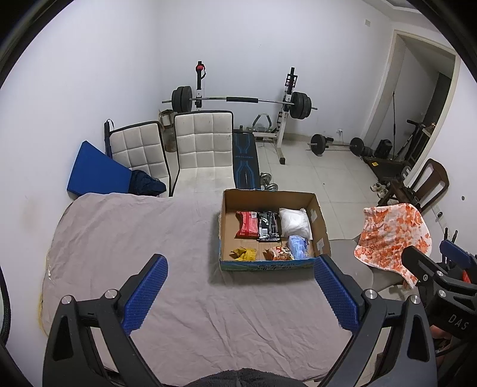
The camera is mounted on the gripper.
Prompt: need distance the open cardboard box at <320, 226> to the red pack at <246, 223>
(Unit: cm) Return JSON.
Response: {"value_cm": 25.5}

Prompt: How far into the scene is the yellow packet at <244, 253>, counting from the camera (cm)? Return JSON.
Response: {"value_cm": 56.0}

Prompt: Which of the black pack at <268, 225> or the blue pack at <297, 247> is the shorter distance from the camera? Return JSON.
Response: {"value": "blue pack"}

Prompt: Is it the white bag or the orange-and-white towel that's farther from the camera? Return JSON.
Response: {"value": "orange-and-white towel"}

